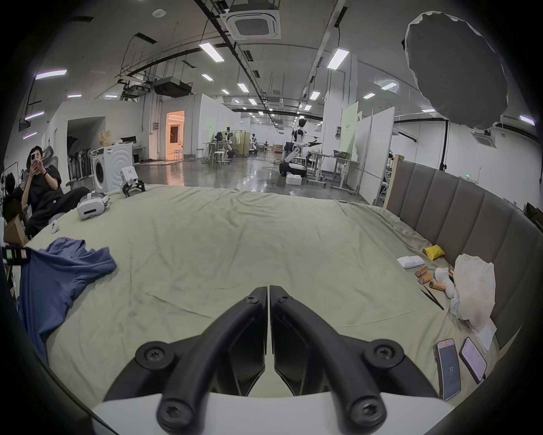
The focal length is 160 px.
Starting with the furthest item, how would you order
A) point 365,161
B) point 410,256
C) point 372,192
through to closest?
point 365,161 → point 372,192 → point 410,256

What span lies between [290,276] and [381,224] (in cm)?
60.6

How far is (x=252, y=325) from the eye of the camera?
71 millimetres

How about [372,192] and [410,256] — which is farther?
[372,192]

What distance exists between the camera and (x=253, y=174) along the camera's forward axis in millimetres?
3983

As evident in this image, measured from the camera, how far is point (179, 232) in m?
0.47

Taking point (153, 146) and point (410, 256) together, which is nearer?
point (410, 256)

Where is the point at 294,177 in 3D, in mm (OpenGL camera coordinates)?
(484, 870, -3341)

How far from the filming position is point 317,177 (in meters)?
3.69

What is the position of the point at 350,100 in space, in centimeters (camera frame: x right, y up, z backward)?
(282.0, 418.8, -431.9)

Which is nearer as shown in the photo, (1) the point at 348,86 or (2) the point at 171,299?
(2) the point at 171,299

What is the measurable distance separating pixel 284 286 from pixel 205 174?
3971mm

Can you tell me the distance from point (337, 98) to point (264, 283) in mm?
6439

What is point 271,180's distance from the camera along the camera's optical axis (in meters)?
3.64

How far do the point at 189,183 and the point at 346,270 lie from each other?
11.069 ft

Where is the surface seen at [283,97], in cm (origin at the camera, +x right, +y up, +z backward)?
(51.3, 540.8, -594.7)

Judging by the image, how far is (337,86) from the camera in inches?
165.63

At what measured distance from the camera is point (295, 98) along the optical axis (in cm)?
588.5

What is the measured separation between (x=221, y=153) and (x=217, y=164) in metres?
0.48

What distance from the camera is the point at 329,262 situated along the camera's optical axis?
0.42 metres

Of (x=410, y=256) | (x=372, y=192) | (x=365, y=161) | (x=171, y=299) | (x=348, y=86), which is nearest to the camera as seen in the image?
(x=171, y=299)

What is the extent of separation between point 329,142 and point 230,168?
3.45m

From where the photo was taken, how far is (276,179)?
3.67 m
